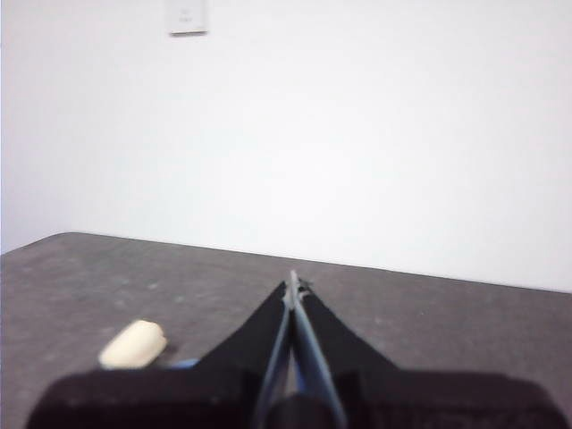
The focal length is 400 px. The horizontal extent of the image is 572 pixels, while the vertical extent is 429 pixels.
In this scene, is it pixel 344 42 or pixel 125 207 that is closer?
pixel 344 42

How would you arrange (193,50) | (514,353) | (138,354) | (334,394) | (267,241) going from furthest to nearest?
(267,241) > (193,50) > (514,353) > (138,354) > (334,394)

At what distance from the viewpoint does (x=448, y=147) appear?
708 millimetres

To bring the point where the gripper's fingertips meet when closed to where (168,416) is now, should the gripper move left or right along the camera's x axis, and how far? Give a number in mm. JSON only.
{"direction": "left", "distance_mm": 16}

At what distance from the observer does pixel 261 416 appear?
0.257ft

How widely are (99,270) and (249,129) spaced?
42.2cm

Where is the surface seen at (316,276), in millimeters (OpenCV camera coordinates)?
(47, 125, 791)

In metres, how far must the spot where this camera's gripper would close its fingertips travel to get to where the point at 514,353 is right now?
0.556

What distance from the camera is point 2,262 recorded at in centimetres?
86.8

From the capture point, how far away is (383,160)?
0.747 meters

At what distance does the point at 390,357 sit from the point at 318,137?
41.3cm

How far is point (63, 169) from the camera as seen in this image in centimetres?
97.5

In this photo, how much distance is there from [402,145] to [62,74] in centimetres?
74.8

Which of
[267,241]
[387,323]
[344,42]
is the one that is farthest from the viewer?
[267,241]

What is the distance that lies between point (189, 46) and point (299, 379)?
80.3 centimetres

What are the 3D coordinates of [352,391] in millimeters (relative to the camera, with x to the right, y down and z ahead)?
(9, 28, 63)

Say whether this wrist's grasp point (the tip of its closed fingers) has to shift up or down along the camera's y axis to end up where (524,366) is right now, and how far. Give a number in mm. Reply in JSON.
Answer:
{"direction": "down", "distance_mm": 179}

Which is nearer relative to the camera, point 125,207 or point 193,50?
point 193,50

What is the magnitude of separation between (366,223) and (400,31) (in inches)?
13.74

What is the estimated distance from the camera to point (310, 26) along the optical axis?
0.722 m

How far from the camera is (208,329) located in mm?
628

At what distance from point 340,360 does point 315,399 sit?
12 mm

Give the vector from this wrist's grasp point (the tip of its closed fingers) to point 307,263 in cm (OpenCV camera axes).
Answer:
(3.0, 8.0, 71.9)

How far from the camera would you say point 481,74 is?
2.175ft

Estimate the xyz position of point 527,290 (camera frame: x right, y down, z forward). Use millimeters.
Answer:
(423, 140, 730)

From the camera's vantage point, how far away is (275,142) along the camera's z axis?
0.800m

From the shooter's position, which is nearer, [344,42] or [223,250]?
[344,42]
